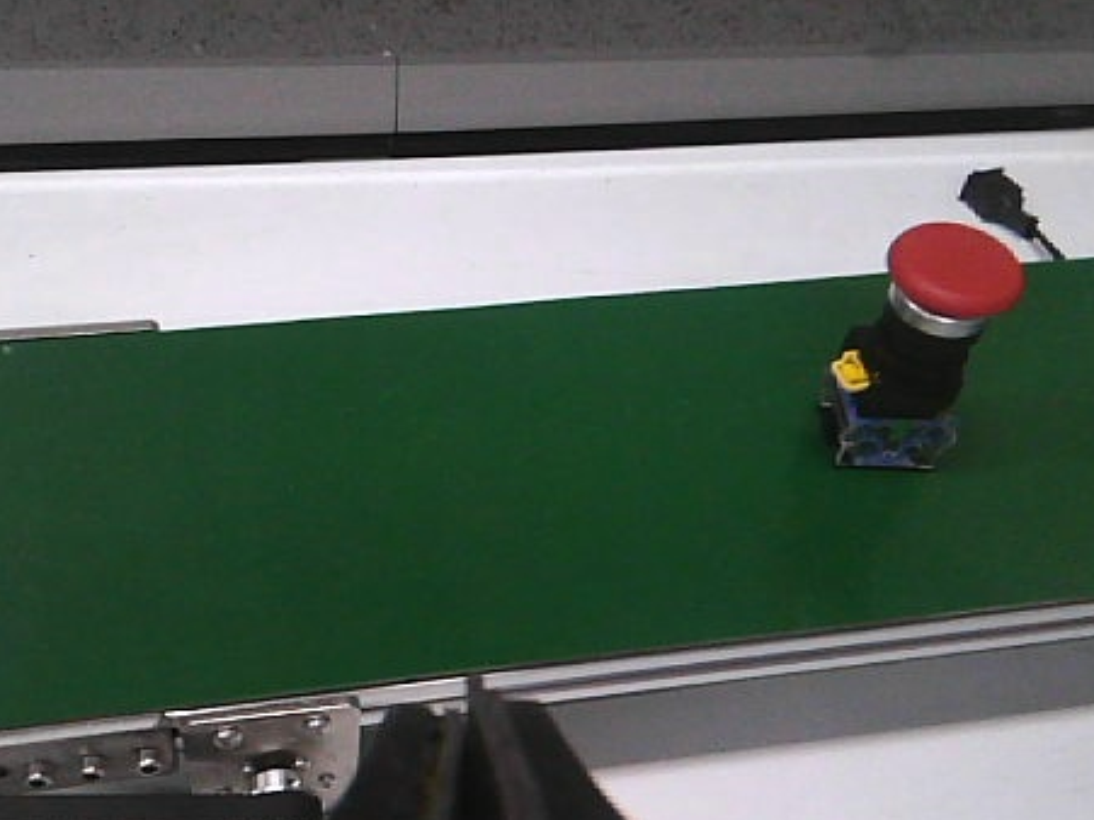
Quick check: width of the red button at 954,270? Use centimeters.
3.6 cm.
